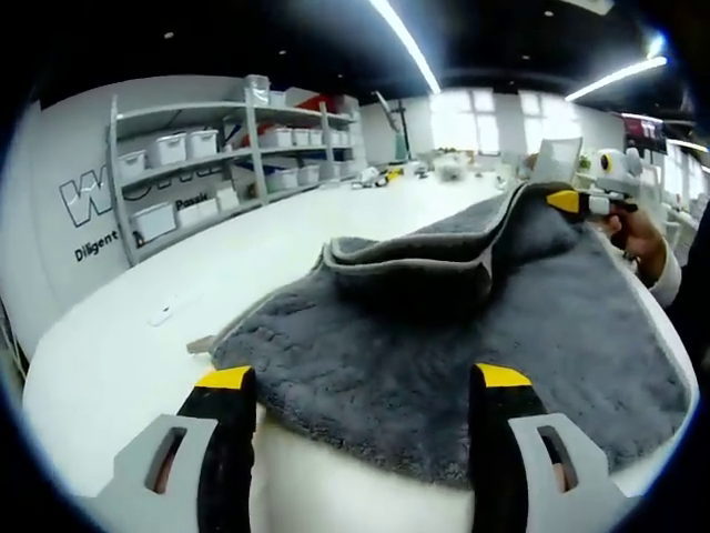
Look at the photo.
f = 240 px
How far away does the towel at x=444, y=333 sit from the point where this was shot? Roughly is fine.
Approx. 14 cm.

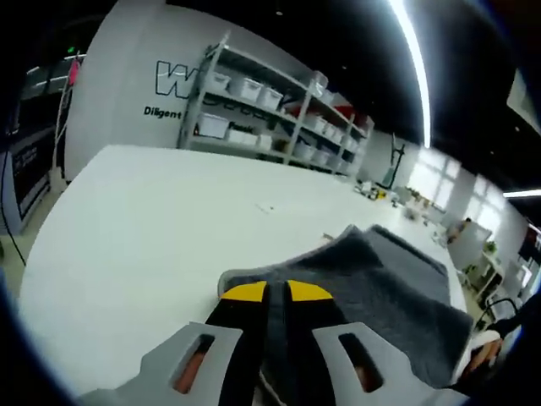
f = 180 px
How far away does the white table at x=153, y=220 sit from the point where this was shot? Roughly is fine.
Approx. 23 cm.

